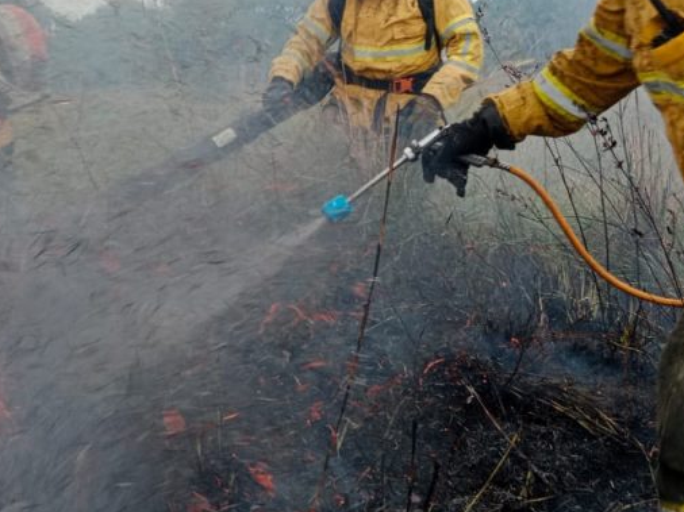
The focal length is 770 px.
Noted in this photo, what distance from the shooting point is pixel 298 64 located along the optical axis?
5.59m

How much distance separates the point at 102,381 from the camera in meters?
3.39

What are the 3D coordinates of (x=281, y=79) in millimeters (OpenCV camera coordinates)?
(-443, -1301, 5571)

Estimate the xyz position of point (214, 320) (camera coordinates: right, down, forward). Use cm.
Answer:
(-67, 34, 400)

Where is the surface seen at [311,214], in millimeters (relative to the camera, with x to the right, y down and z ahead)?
(-224, -299, 5430)

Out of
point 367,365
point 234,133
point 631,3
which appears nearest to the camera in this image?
point 631,3

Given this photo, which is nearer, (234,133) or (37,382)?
(37,382)

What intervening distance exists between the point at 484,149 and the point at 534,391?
3.39ft

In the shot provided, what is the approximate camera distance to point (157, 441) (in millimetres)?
3046

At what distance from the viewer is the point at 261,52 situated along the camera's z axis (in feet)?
23.0

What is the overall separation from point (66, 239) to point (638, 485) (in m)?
3.31

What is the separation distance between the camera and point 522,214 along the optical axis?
5108 millimetres

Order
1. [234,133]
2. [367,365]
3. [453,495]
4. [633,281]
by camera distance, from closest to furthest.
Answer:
[453,495] < [367,365] < [633,281] < [234,133]

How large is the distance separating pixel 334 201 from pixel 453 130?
0.93 m

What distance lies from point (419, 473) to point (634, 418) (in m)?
1.01

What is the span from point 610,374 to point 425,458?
47.2 inches

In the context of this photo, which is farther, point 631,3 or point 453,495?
point 453,495

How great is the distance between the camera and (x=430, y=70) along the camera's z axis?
17.7 feet

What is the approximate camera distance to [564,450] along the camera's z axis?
3.24 metres

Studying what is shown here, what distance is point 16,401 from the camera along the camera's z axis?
3179 mm

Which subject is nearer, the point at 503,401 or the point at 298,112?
the point at 503,401

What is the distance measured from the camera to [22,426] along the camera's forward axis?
10.00 ft

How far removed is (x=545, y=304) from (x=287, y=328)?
142 centimetres
